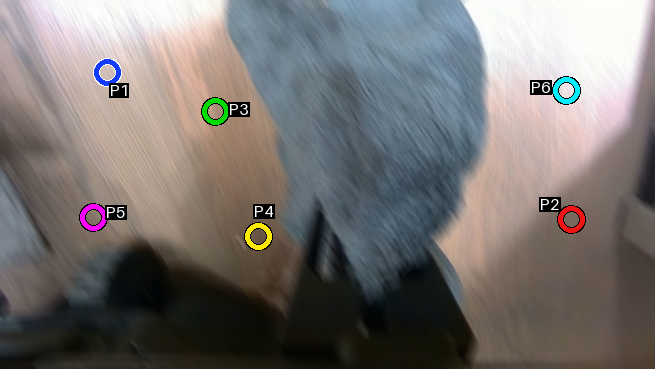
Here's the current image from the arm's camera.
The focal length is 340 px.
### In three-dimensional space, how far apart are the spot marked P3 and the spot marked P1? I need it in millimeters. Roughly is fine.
141mm

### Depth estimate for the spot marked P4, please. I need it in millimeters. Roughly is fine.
519mm

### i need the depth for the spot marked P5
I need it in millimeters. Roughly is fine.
507mm

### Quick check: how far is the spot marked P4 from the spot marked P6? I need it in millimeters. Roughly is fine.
472mm

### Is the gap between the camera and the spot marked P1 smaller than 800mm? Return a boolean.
true

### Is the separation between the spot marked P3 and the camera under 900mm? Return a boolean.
true

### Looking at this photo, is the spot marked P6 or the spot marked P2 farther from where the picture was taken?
the spot marked P2

